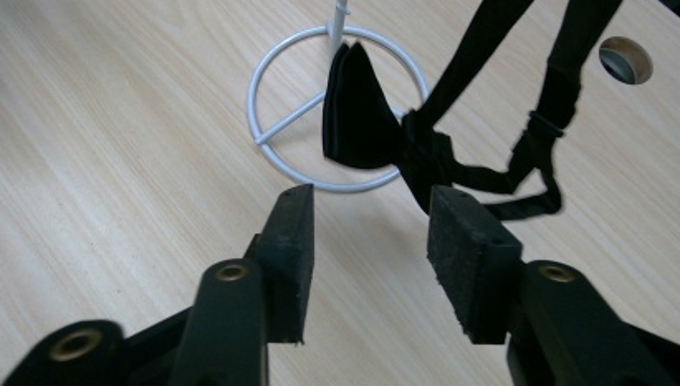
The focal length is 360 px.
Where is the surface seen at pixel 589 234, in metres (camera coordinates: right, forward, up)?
(0.184, 0.262, -0.031)

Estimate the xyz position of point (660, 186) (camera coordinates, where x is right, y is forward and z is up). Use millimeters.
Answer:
(253, 280, 5)

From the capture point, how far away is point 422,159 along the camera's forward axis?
18.4cm

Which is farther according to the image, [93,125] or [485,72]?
[485,72]

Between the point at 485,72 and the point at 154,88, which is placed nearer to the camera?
the point at 154,88

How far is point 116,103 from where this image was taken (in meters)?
0.257

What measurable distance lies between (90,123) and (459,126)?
270mm

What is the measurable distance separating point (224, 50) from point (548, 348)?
28.9 centimetres

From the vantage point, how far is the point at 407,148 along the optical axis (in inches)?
7.19

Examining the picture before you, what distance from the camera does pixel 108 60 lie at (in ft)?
0.875

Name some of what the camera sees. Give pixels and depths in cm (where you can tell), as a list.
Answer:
- black bow tie [361, 110]
- table [116, 159]: 24.6 cm

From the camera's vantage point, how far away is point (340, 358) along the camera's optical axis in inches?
8.78

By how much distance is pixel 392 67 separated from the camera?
290 mm

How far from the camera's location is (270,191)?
250 millimetres

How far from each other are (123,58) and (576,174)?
1.170 feet

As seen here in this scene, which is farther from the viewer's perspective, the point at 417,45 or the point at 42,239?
the point at 417,45

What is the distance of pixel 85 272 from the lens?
0.223 meters
